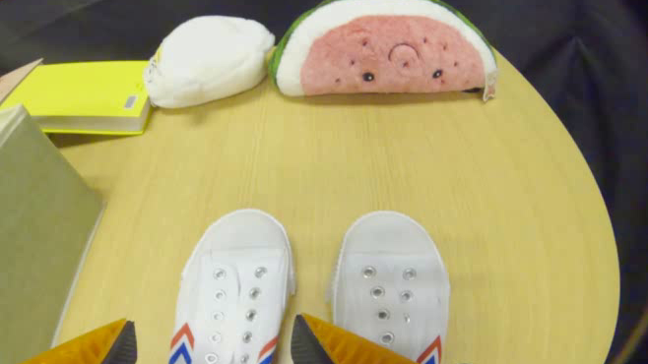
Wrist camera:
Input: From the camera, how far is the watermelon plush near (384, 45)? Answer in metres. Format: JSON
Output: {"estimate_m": 0.337}
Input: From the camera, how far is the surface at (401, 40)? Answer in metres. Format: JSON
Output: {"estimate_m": 0.334}
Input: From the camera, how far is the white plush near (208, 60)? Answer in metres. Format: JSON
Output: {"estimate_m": 0.346}
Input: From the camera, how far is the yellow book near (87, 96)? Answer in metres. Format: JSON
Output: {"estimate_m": 0.362}
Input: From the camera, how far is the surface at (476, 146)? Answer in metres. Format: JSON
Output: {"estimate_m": 0.354}
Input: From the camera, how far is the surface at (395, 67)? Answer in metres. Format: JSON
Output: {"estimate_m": 0.354}
